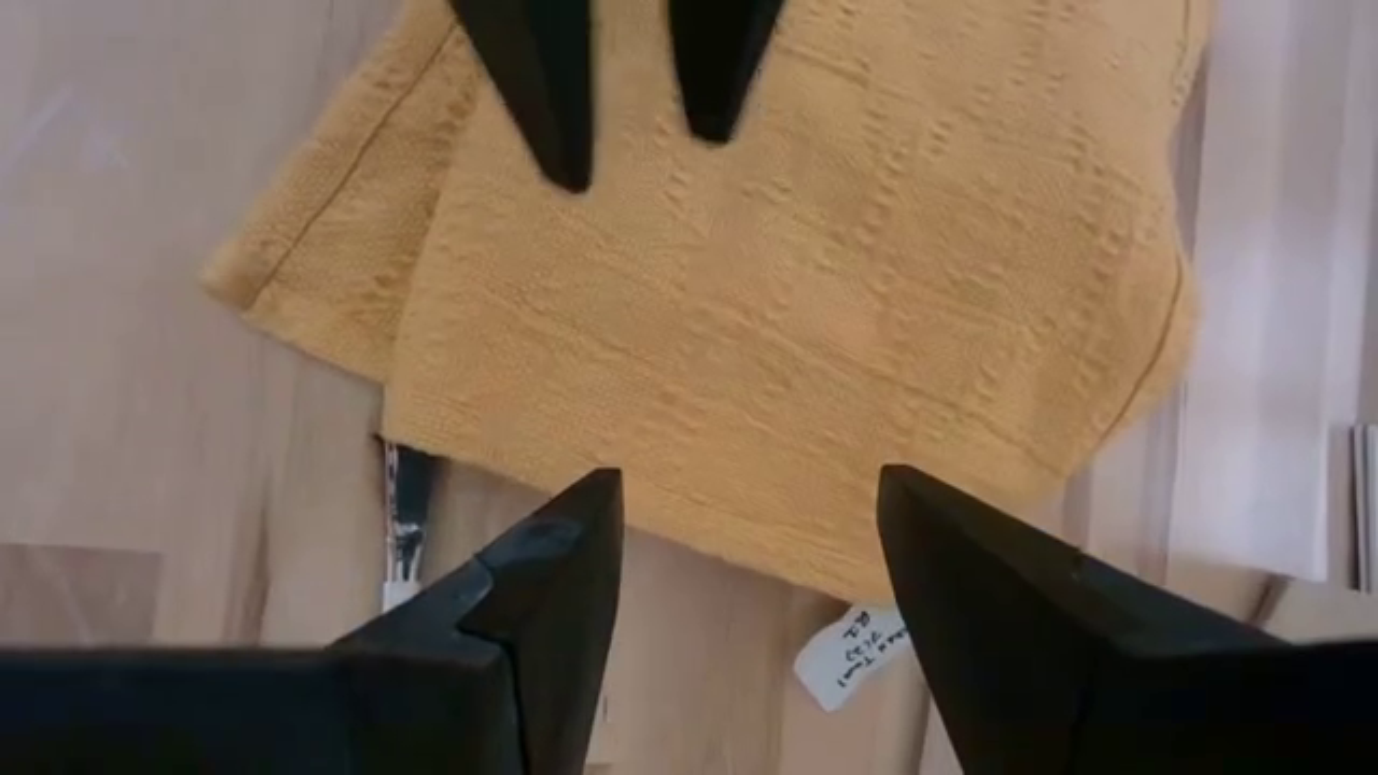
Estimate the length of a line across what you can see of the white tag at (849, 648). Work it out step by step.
Actual span ~ 2.4 cm
Edges: (829, 624), (871, 673)
Apparent span = sqrt((871 - 829)**2 + (673 - 624)**2) = 65 px
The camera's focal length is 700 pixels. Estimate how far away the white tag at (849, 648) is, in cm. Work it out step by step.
Distance = focal length * actual span / apparent span = 700 * 2.4 / 65 = 25.8 cm
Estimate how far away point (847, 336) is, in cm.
20.9
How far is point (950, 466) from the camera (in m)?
0.21
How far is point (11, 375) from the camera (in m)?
0.17
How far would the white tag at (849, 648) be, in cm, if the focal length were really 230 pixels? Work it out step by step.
Distance = focal length * actual span / apparent span = 230 * 2.4 / 65 = 8.5 cm
